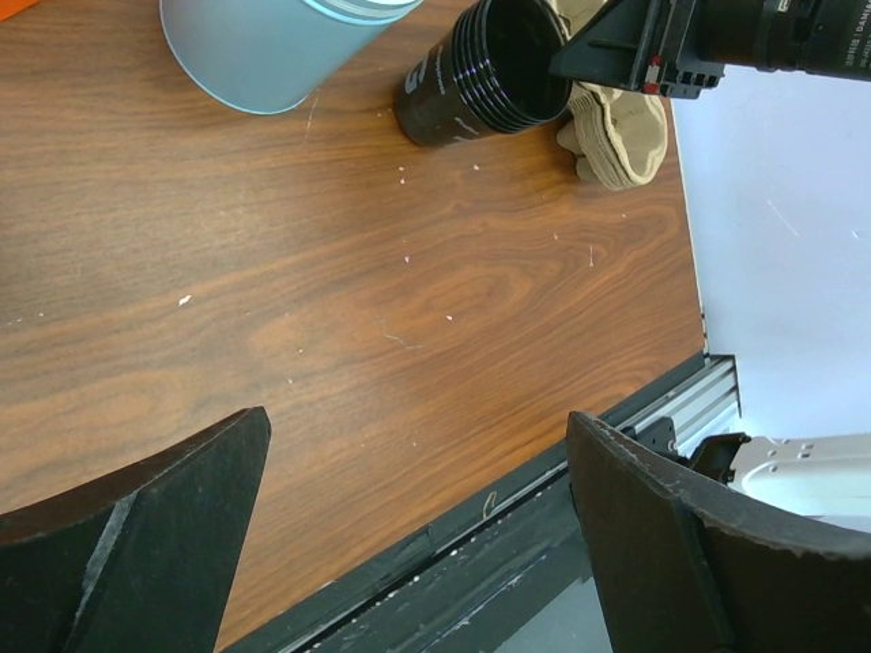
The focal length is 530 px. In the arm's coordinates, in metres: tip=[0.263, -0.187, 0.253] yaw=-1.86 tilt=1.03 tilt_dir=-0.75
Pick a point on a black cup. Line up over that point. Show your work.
Black cup: pixel (482, 85)
Where the gripper would land: (203, 378)
Offset right in the picture: about 0.143 m
Offset up in the picture: about 0.194 m
Picture right, in the arm's axes = (cos(yaw), sin(yaw)) = (cos(-1.86), sin(-1.86)) = (-0.285, -0.958)
Picture up, in the arm's axes = (-sin(yaw), cos(yaw)) = (0.958, -0.285)
Move = offset right * picture right + offset up * picture up = 0.143 * (-0.285, -0.958) + 0.194 * (0.958, -0.285) = (0.145, -0.192) m
New position = tip + move = (0.263, -0.187) + (0.145, -0.192) = (0.408, -0.379) m
Distance to move = sqrt(0.145^2 + (-0.192)^2) = 0.241 m
Lined up before moving (within 0.02 m)? 0.241 >= 0.02, so no
